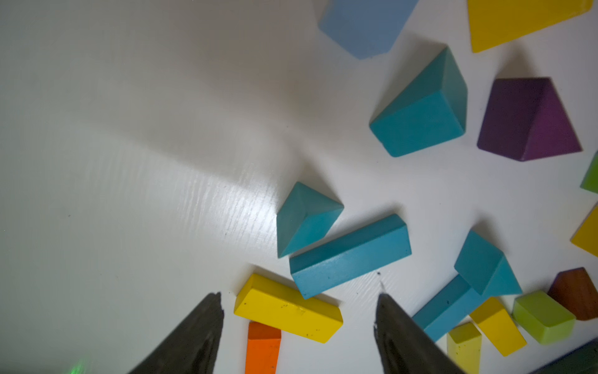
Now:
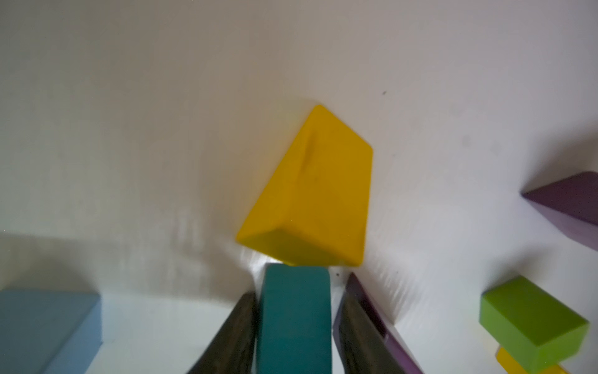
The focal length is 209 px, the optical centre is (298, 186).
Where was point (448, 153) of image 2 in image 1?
out of view
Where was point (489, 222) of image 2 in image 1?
out of view
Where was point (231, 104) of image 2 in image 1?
out of view
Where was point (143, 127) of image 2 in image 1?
out of view
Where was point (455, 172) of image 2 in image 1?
out of view
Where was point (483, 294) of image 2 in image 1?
[596, 154]
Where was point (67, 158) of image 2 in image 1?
out of view
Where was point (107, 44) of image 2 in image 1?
out of view
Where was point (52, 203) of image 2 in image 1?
out of view
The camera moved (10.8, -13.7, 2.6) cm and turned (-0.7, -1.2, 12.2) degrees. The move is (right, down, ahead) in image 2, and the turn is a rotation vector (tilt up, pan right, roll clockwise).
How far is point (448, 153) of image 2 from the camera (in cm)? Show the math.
In image 1: out of view, so can't triangulate
Estimated depth ≈ 8.5 cm
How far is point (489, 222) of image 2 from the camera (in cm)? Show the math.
In image 1: out of view, so can't triangulate
Estimated depth ≈ 10.6 cm
